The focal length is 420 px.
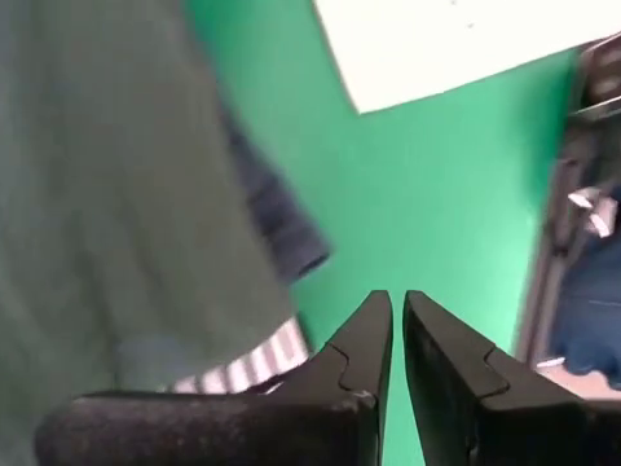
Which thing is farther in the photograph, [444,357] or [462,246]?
[462,246]

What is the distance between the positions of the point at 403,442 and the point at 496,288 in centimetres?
9.7

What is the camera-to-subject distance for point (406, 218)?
0.721 feet

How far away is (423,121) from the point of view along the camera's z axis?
0.742ft

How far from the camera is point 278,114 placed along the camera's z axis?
0.21 meters

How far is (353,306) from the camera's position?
0.21 m

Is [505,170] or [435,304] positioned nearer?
[435,304]

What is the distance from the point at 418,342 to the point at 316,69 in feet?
0.56

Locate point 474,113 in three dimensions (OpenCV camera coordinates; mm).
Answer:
(94, -68, 233)

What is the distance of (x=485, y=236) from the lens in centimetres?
22.8

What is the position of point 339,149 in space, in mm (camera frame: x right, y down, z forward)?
(15, -43, 216)

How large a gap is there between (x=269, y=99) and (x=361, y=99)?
0.158 ft

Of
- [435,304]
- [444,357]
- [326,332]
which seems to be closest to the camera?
[444,357]

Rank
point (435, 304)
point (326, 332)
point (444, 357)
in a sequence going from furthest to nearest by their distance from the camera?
point (326, 332) > point (435, 304) > point (444, 357)

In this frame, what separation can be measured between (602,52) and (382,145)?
142 mm

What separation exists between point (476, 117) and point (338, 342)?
0.20 metres

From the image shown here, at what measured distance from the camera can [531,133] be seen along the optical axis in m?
0.24

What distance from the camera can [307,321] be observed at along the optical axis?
0.20 m

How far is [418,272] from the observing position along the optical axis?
8.60 inches

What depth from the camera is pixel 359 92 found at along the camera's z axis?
22.0cm

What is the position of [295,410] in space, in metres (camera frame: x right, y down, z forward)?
(-0.001, 0.015, 0.035)

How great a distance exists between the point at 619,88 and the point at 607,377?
1.259 feet
